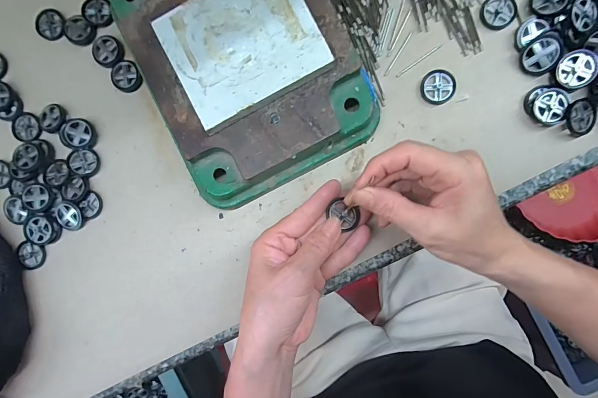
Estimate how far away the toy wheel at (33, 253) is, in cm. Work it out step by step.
Edges: (16, 254), (46, 254)
Actual span ~ 2.8 cm
Apparent span = 46 - 16 = 30 px
Focal length ~ 330 px
Depth = focal length * actual span / apparent span = 330 * 2.8 / 30 = 30.8 cm
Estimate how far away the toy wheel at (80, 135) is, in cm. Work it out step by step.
Edges: (58, 133), (97, 133)
Actual span ~ 3.5 cm
Apparent span = 97 - 58 = 39 px
Depth = focal length * actual span / apparent span = 330 * 3.5 / 39 = 29.6 cm
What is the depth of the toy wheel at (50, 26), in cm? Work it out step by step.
Edges: (50, 8), (50, 41)
Actual span ~ 3.0 cm
Apparent span = 41 - 8 = 33 px
Depth = focal length * actual span / apparent span = 330 * 3.0 / 33 = 30.0 cm
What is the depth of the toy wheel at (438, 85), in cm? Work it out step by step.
Edges: (419, 88), (456, 87)
Actual span ~ 3.1 cm
Apparent span = sqrt((456 - 419)**2 + (88 - 87)**2) = 37 px
Depth = focal length * actual span / apparent span = 330 * 3.1 / 37 = 27.6 cm
